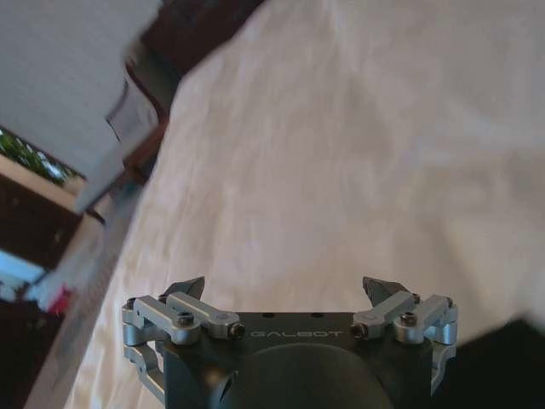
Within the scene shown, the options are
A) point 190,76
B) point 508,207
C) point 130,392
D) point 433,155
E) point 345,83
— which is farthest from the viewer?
point 190,76

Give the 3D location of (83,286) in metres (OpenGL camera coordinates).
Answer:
(-1.689, -0.722, -3.009)

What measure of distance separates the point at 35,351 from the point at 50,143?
2.293 metres

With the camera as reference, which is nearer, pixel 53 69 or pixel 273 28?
pixel 273 28

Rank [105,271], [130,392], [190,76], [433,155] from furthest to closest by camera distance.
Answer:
[105,271] > [190,76] > [130,392] > [433,155]

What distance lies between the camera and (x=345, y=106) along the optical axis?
0.470 metres

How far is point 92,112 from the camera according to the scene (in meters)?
3.582

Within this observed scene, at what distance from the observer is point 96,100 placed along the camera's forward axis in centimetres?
349.4

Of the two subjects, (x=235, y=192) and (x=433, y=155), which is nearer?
(x=433, y=155)

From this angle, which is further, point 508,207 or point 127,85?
point 127,85

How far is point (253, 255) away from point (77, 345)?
2569 millimetres

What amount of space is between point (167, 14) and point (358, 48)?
2.552m

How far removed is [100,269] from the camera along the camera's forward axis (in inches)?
116.09

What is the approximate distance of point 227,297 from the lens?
0.424 metres

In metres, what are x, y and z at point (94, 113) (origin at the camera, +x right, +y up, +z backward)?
(-1.896, 1.014, -3.590)

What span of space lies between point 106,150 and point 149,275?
3802mm

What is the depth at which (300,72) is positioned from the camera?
637 millimetres

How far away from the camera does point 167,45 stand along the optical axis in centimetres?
271.0

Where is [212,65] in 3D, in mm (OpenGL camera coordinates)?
(-203, 511, -1196)

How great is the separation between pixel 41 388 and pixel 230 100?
2759 millimetres

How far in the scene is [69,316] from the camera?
9.305ft

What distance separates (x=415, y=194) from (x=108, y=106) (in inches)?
152.22

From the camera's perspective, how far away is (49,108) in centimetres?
353.4
